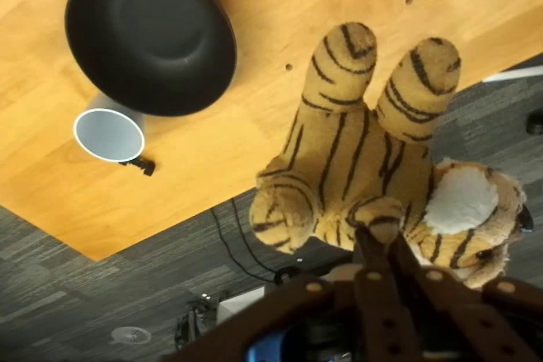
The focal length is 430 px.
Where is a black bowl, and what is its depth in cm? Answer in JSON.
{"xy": [153, 45], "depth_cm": 51.0}
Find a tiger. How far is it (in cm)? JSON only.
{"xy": [351, 177], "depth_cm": 17.0}
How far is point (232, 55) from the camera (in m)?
0.469
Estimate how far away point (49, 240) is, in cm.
189.6
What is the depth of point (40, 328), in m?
2.492
